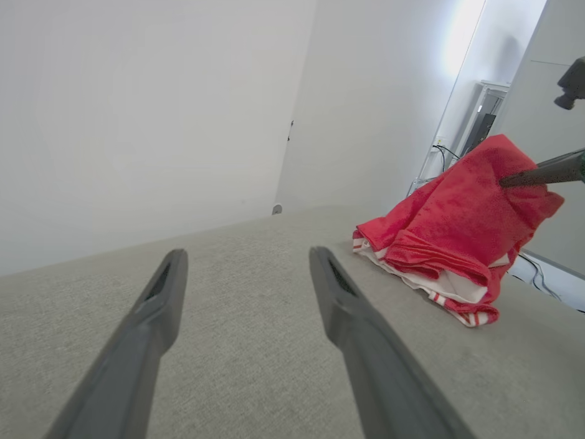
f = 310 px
How far from the camera would you say pixel [12, 111] is? Answer in centimeters. A rough figure will do. Answer in JSON.
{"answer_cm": 31}
Compare pixel [233, 203] with pixel [507, 230]: which one is closer to the camera? Answer in JSON.
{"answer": "pixel [507, 230]"}
Which is closer to the camera if you compare pixel [113, 183] and pixel [209, 390]? Answer in JSON.
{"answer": "pixel [209, 390]"}
Is it more than 3 cm from the camera to pixel [384, 371]? Answer in JSON.
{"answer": true}
Give me the depth of pixel [357, 234]. Answer in centimeters. A rough figure will do. Answer in JSON.
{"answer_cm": 43}
Find the distance between pixel [209, 390] and pixel [12, 111]. Answer in centimeters. A rough figure will do. Answer in JSON.
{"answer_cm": 38}
